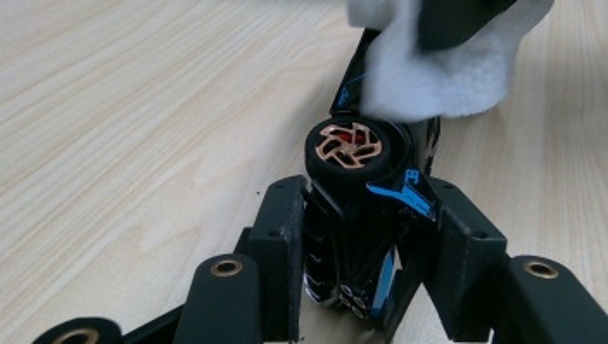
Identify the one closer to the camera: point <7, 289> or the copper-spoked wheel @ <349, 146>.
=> That would be the copper-spoked wheel @ <349, 146>.
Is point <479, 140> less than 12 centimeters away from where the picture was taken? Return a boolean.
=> false
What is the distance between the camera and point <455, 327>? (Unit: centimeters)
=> 7.3 centimeters, roughly.
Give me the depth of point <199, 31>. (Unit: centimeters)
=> Close to 25.7 centimeters.
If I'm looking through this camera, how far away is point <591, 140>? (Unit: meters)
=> The camera is 0.196 meters from point <591, 140>.
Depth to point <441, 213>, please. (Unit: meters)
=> Roughly 0.078 meters.
